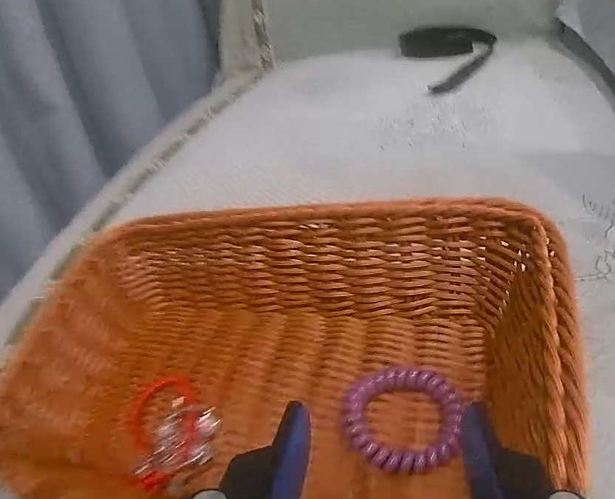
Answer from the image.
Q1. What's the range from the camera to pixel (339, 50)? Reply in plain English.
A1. Measured from the camera, pixel (339, 50) is 913 mm away.

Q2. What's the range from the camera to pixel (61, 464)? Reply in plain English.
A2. Measured from the camera, pixel (61, 464) is 196 mm away.

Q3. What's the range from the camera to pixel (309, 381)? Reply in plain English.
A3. Measured from the camera, pixel (309, 381) is 220 mm away.

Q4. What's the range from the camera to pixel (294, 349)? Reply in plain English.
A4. Measured from the camera, pixel (294, 349) is 243 mm away.

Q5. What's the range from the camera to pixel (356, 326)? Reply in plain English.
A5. Measured from the camera, pixel (356, 326) is 246 mm away.

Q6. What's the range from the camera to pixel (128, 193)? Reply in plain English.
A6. Measured from the camera, pixel (128, 193) is 557 mm away.

